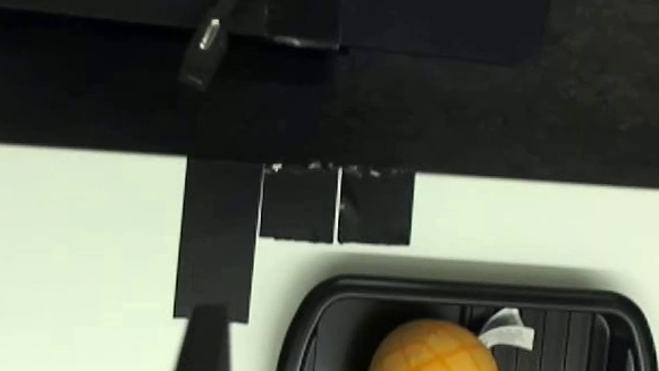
Q1. Estimate depth: point (136, 85). Answer in a sentence.
A1. In this image, the depth of point (136, 85) is roughly 130.7 centimetres.

Q2. From where the camera stands, is the white table at (36, 261) or point (520, 145) closer? Answer in a sentence.
A2. Between the white table at (36, 261) and point (520, 145), the lens is nearest to the white table at (36, 261).

Q3. what depth is point (412, 199) at
Answer in a sentence.
A3. Point (412, 199) appears at a camera distance of 55.7 centimetres.

Q4. Along the optical axis, what's the offset from point (473, 241) to point (533, 132)? Answer in a sentence.
A4. The extra depth of point (533, 132) over point (473, 241) is 82.8 centimetres.

Q5. what depth is point (133, 108) at
Answer in a sentence.
A5. Measured from the camera, point (133, 108) is 130.9 centimetres away.

Q6. Determine whether point (408, 308) is located at a distance greater than 90 centimetres from the camera.
A6. No

Q7. Measure the straight-line distance from point (408, 308) to the white table at (36, 261). Answer in a sentence.
A7. Going straight from point (408, 308) to the white table at (36, 261) covers 24.6 centimetres.

